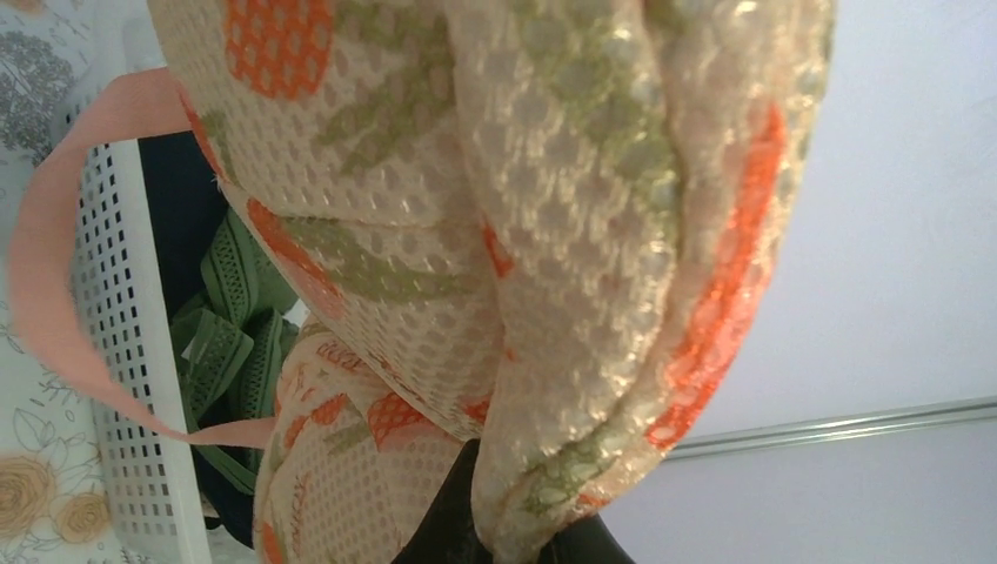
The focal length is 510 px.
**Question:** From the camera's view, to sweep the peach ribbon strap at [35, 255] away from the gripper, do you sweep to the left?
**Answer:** yes

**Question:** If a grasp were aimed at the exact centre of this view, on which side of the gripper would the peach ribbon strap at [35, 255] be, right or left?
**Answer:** left

